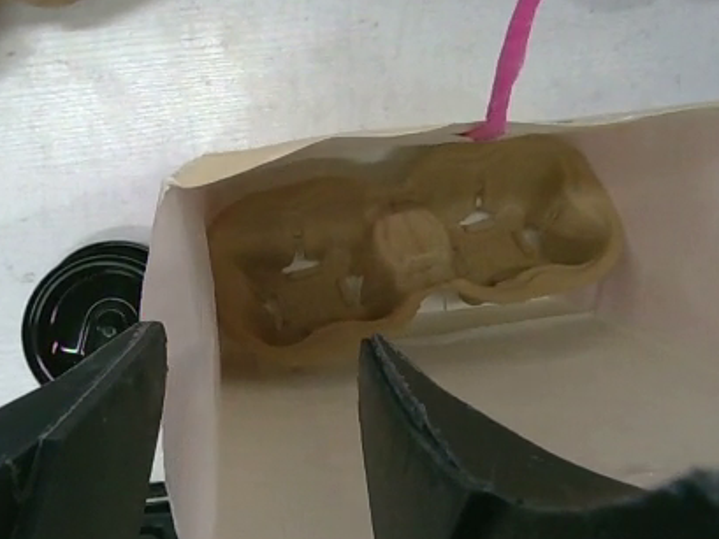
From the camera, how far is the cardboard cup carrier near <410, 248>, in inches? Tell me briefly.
Approximately 14.1 in.

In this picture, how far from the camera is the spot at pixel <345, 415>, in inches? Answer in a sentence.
It's 11.3 in away.

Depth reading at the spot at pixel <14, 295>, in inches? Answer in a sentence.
I'd say 15.6 in.

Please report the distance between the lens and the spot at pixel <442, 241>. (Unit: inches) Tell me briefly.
14.3 in from the camera.

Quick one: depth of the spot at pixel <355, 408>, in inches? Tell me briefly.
Close to 11.5 in.

